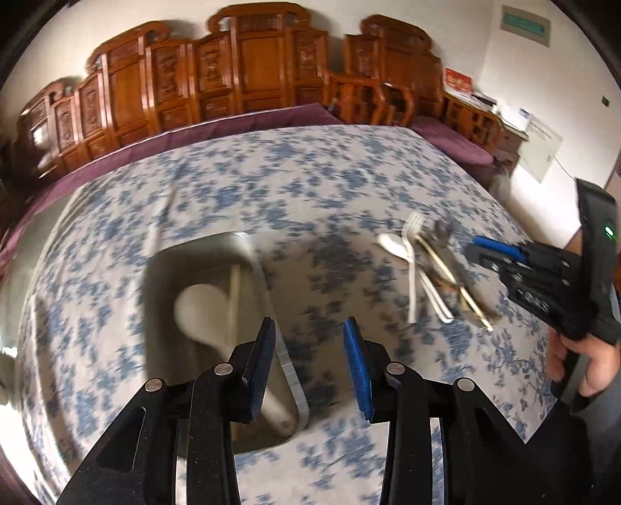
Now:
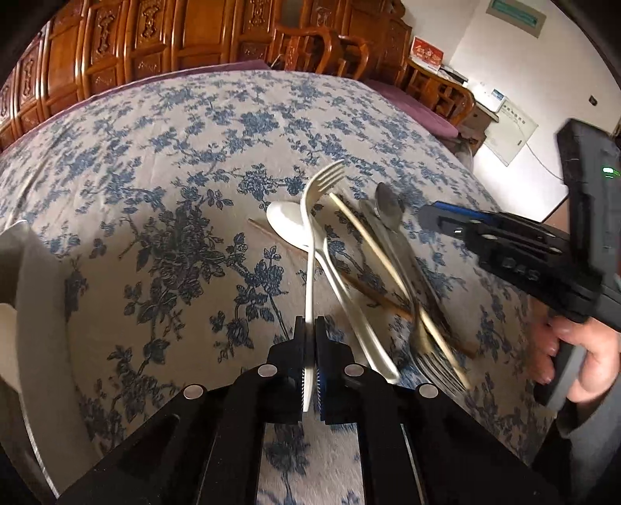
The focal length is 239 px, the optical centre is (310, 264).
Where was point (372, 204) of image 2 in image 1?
[432, 233]
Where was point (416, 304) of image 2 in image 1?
[459, 286]
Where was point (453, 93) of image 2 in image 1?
[485, 120]
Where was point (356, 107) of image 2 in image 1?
[412, 158]
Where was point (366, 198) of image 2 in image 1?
[428, 230]
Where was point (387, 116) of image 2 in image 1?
[434, 163]
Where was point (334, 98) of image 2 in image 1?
[396, 151]
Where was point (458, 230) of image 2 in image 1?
moved
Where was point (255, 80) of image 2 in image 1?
[335, 137]
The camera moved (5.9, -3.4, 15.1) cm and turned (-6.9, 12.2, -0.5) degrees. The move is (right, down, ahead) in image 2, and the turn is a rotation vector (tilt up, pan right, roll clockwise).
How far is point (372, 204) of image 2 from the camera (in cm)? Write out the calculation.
Match in image 1: (432, 233)
Lens distortion: too large to triangulate
Depth by eye ≈ 21.0 cm
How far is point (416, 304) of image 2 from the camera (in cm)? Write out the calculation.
Match in image 1: (459, 286)
Lens distortion: too large to triangulate
Depth by eye ≈ 15.5 cm
